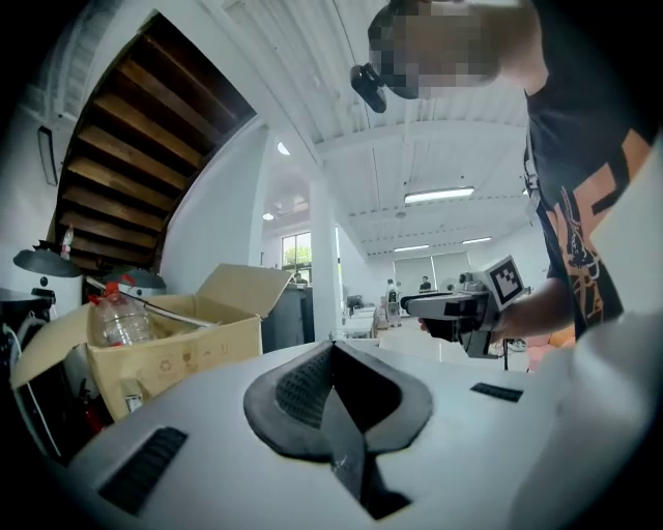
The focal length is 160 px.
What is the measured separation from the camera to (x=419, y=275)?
4392mm

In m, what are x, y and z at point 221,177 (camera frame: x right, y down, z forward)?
(-1.026, -0.789, 1.142)

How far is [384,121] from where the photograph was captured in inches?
50.19

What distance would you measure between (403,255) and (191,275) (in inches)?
187.52

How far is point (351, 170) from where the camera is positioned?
2.012 metres

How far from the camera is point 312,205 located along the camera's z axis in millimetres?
1764

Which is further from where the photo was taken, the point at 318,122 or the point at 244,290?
the point at 318,122

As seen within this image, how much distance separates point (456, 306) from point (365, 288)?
4498 millimetres

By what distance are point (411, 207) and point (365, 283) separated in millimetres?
2494

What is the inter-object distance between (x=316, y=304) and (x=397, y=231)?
3227 millimetres

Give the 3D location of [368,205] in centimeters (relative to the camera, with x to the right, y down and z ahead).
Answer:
(67.2, -112.9, 288.8)

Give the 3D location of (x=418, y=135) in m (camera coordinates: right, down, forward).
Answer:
(0.873, -1.333, 1.230)

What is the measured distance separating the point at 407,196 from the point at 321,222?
1.418 metres

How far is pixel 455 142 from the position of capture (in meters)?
1.372

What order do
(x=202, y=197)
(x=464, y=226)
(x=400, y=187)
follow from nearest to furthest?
(x=202, y=197) → (x=400, y=187) → (x=464, y=226)

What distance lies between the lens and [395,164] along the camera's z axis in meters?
1.870

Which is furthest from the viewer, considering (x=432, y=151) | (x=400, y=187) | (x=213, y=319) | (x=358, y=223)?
(x=358, y=223)

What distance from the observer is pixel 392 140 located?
133.4 cm

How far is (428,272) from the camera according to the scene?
14.163 ft

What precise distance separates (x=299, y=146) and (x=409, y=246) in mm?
3753

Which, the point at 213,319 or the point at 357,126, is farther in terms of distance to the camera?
the point at 357,126

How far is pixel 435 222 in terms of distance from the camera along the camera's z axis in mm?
3450

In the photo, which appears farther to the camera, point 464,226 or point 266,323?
point 464,226
